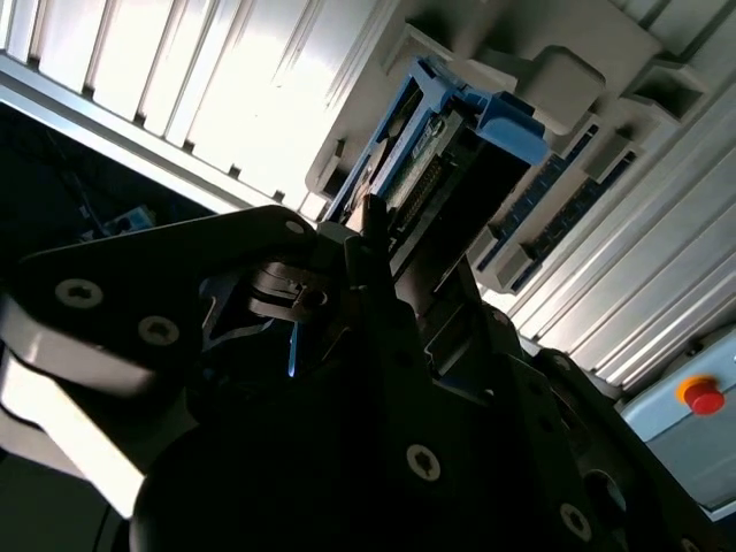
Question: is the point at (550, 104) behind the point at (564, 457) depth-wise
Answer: yes

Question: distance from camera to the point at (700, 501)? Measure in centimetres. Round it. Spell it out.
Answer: fifty-two centimetres

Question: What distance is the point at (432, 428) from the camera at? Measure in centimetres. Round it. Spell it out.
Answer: seven centimetres

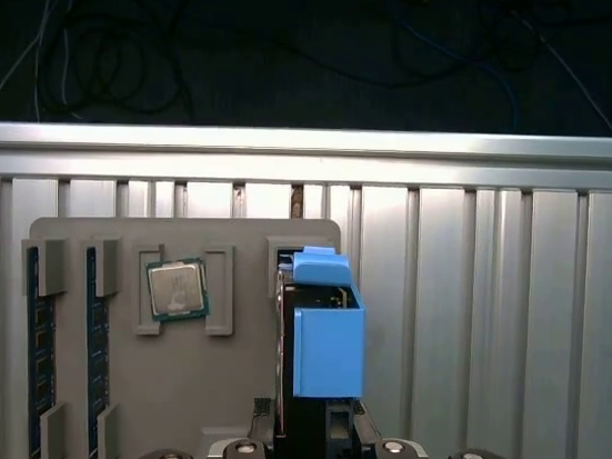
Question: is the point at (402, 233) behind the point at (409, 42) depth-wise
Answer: no

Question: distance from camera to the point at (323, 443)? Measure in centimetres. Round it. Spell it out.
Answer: twelve centimetres

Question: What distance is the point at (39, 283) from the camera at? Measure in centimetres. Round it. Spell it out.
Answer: twenty-six centimetres

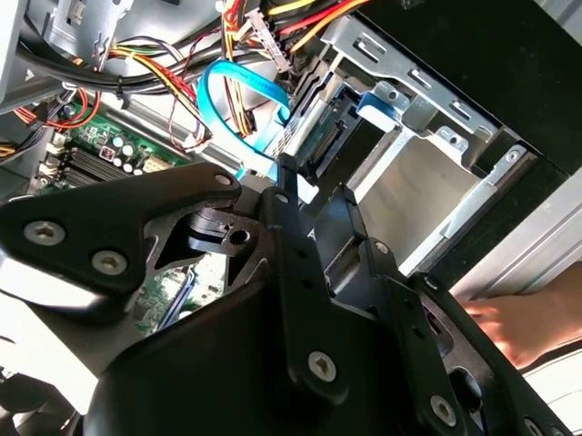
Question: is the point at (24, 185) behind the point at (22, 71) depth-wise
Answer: yes

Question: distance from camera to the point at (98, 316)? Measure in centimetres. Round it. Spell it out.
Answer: seven centimetres

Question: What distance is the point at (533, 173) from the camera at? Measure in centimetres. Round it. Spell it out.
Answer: fifteen centimetres

